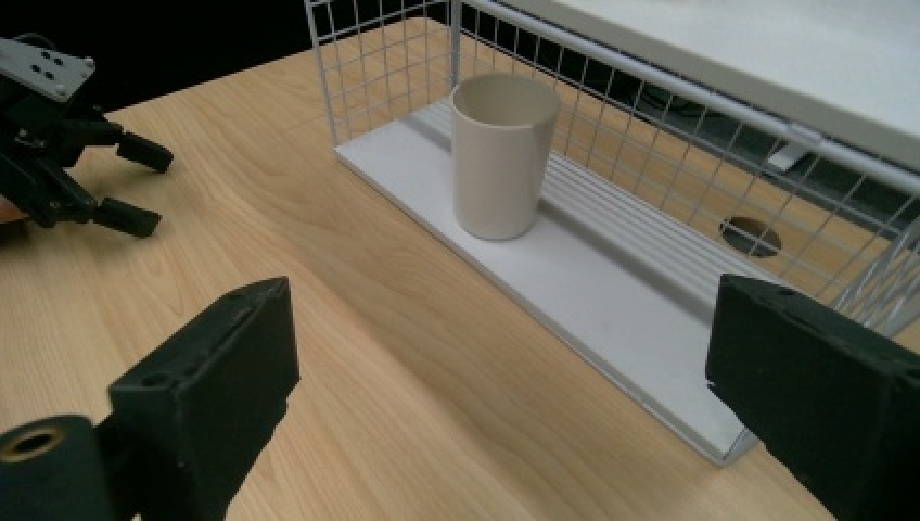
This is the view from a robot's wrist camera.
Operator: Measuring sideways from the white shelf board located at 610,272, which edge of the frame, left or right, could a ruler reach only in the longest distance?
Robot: left
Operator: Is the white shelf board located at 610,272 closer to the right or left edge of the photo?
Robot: right
